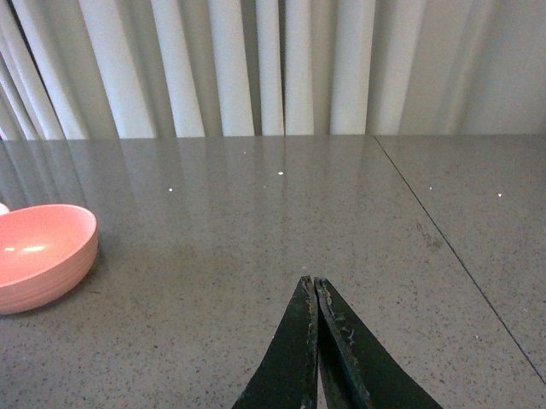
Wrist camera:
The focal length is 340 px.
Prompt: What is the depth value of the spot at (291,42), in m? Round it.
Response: 0.60

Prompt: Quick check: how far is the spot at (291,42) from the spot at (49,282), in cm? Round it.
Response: 53

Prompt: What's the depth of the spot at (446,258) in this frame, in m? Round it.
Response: 0.37

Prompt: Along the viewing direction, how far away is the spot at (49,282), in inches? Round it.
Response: 12

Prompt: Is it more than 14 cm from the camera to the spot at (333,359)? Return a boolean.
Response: False

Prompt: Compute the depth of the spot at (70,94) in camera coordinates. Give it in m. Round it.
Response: 0.68

